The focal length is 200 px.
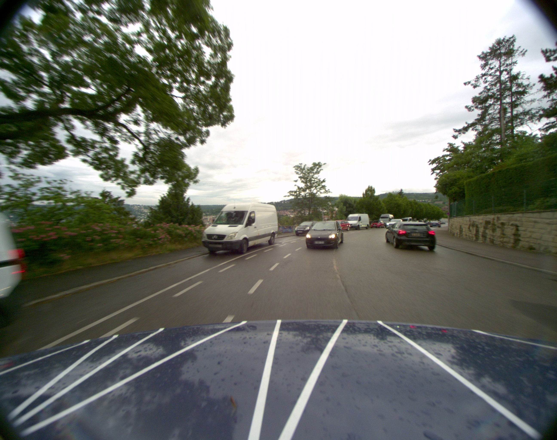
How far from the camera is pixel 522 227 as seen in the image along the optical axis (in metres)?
9.07

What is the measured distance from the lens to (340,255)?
9150mm

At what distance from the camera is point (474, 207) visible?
42.2 ft

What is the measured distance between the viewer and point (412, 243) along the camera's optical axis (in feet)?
29.3

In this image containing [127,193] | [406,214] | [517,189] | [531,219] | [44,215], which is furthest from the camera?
[406,214]

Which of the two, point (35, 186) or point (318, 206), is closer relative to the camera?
point (35, 186)

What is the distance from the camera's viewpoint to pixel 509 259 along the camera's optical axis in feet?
26.2

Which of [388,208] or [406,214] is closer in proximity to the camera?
[388,208]

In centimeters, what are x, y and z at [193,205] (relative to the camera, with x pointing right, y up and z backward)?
(-922, 178, -2102)

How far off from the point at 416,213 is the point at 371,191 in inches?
1753

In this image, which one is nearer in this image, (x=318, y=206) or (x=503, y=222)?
(x=503, y=222)

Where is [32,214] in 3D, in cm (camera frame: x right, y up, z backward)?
(-2123, 63, -1677)

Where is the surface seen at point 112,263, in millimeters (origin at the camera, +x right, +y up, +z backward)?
(-6236, -1541, -7299)

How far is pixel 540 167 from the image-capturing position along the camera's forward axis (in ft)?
28.9

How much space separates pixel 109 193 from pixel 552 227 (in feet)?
149

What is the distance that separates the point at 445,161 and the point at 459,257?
17.6 m

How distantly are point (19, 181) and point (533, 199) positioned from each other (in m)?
36.6

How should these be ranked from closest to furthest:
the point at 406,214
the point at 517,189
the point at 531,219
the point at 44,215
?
1. the point at 531,219
2. the point at 517,189
3. the point at 44,215
4. the point at 406,214

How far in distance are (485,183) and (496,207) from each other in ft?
6.16

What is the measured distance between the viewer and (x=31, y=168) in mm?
10142

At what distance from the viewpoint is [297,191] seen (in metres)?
35.2

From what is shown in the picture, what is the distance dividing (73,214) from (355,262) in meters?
23.7

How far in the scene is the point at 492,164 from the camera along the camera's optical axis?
1983 centimetres
